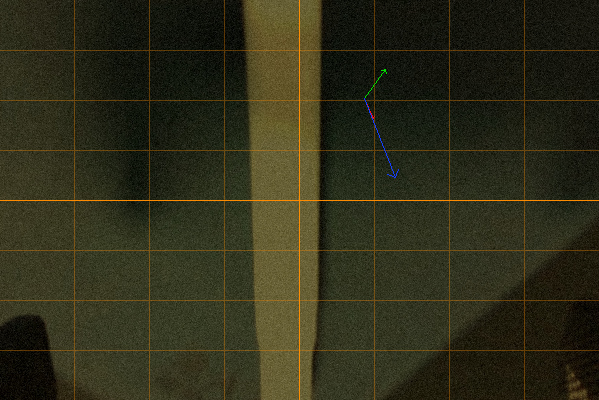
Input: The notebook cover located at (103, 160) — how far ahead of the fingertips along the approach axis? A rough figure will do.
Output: Approximately 0.04m.
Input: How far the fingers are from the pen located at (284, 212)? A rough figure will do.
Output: About 0.04m straight-line.
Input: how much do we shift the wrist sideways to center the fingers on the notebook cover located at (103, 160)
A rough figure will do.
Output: Probably 0.05m to the left.
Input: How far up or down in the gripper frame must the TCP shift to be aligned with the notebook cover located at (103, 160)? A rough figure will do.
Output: 0.03m up.
